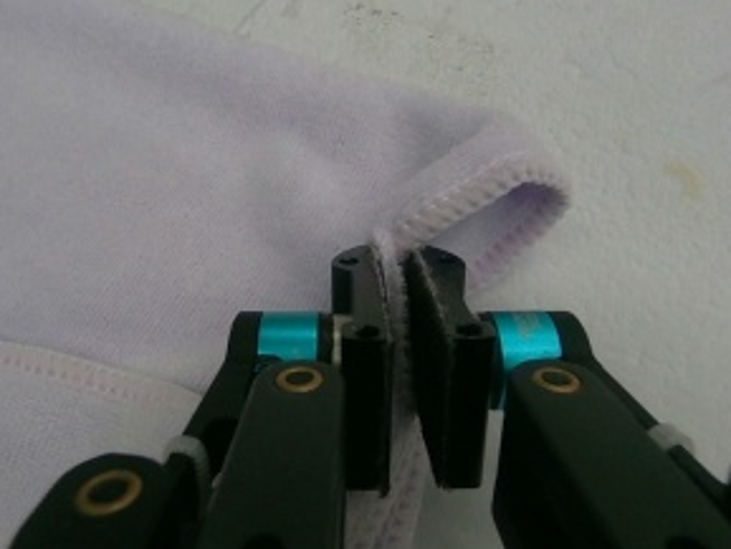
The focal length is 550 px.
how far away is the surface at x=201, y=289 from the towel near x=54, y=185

0.057m.

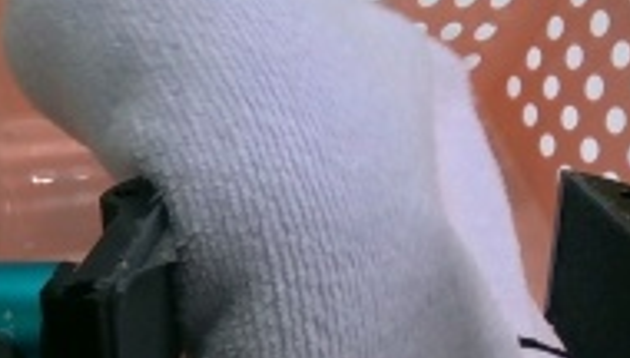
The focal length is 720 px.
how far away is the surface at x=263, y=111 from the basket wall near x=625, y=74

0.186m.

